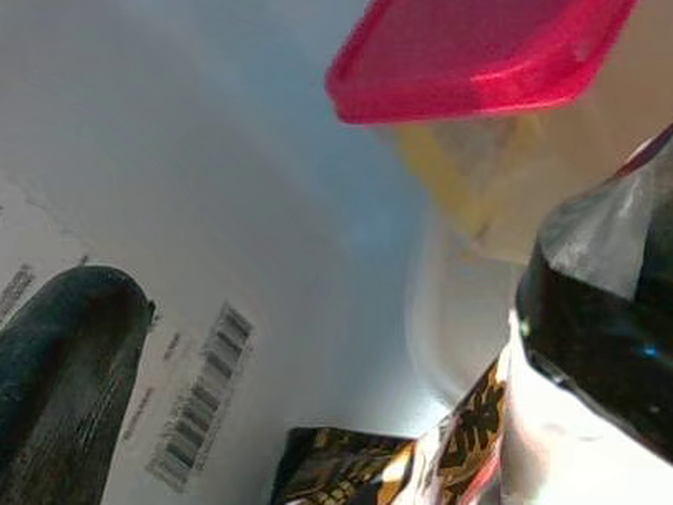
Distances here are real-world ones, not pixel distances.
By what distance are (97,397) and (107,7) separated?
17.3 cm

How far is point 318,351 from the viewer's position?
10.11 inches

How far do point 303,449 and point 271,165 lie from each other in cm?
10.3

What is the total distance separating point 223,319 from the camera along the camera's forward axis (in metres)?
0.235

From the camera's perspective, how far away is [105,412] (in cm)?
8.4

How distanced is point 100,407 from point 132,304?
17 millimetres

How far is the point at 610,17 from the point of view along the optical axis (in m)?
0.103

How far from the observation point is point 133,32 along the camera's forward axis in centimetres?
22.2

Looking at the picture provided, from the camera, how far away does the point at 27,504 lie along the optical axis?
6.3cm

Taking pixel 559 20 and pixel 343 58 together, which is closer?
pixel 559 20

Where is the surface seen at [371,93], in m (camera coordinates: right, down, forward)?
(0.007, -0.031, 0.132)

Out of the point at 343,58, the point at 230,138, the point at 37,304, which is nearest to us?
the point at 37,304

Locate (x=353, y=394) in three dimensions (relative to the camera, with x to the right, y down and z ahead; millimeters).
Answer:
(6, 50, 238)

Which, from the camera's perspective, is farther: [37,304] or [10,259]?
[10,259]

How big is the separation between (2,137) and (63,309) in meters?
0.123

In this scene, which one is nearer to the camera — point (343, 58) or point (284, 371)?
point (343, 58)

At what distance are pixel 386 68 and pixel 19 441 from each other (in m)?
0.097

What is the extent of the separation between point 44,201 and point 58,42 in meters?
0.051

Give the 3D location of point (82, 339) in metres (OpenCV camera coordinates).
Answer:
(-0.030, 0.010, 0.079)

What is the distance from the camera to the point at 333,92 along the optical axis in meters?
0.141

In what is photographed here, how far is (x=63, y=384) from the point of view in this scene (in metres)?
0.072

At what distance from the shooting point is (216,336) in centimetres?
23.2

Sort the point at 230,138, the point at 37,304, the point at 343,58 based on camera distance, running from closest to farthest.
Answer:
the point at 37,304, the point at 343,58, the point at 230,138
